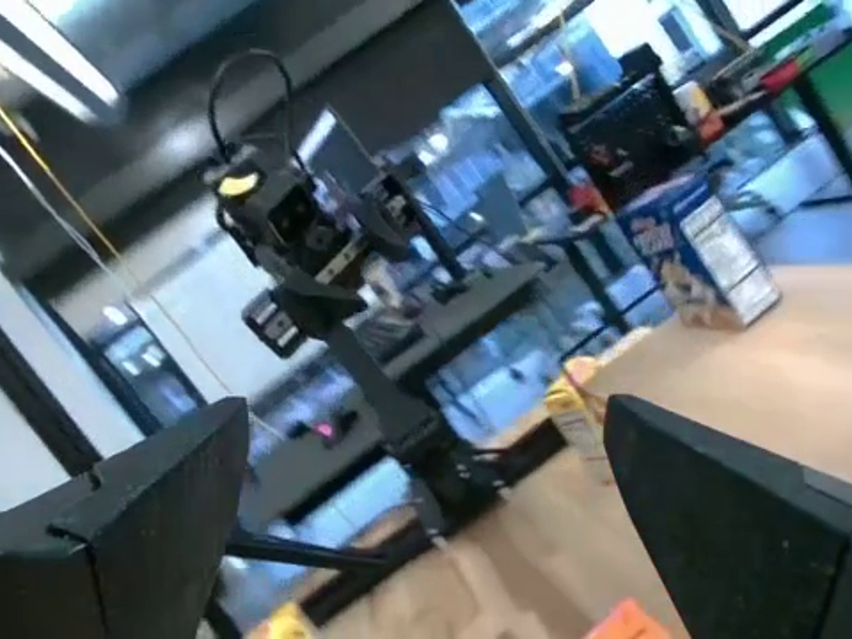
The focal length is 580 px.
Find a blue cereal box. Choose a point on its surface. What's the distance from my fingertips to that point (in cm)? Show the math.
Where the fingertips would meet: pixel (434, 420), depth ≈ 10.9 cm
Blue cereal box: pixel (680, 229), depth ≈ 43.4 cm
Forward = object depth − fingertip depth = 43.4 − 10.9 = 32.5 cm
Right of the fingertips ≈ 21.9 cm
Down from the fingertips ≈ -8.9 cm
Distance = √(forward² + right² + down²) = √(32.5² + 21.9² + (-8.9)²) = 40.2 cm
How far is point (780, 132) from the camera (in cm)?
332.2
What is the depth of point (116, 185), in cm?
345.0
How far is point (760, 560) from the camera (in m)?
0.07
